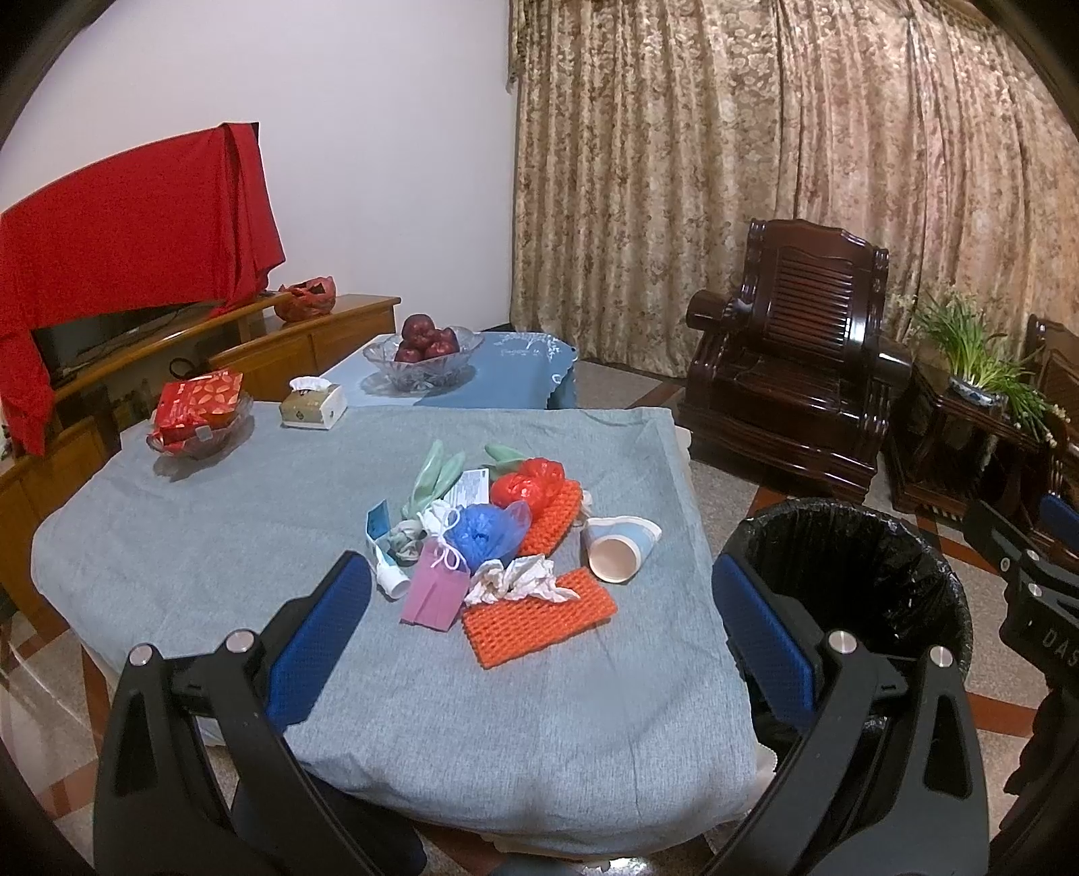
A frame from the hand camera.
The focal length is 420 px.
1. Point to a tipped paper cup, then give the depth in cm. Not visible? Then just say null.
(618, 546), 39.1 centimeters
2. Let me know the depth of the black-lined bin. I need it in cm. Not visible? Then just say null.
41.7 centimeters
